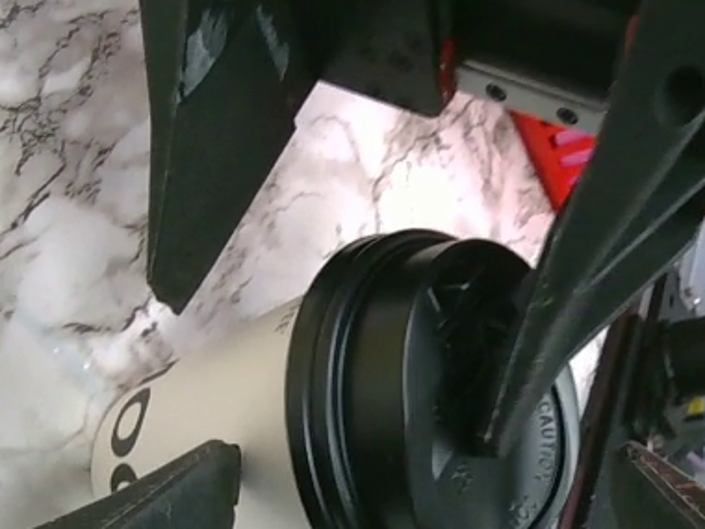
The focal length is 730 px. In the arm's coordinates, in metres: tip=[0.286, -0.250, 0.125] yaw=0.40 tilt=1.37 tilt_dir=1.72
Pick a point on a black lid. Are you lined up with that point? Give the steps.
Black lid: at (433, 528)
Where the gripper would land, going straight down: (420, 462)
Offset right in the image ~ 0.001 m
Offset up in the image ~ -0.013 m
Image right, in the arm's axes = (cos(yaw), sin(yaw)) = (cos(0.40), sin(0.40)) = (0.921, 0.389)
Image up, in the arm's axes = (-sin(yaw), cos(yaw)) = (-0.389, 0.921)
Move = offset right * image right + offset up * image up = 0.001 * (0.921, 0.389) + (-0.013) * (-0.389, 0.921) = (0.006, -0.012) m
Target = tip + move = (0.286, -0.250) + (0.006, -0.012) = (0.292, -0.262) m
Length of the move = sqrt(0.006**2 + (-0.012)**2) = 0.013 m
Lined up (within 0.02 m)? 0.013 < 0.02, so yes
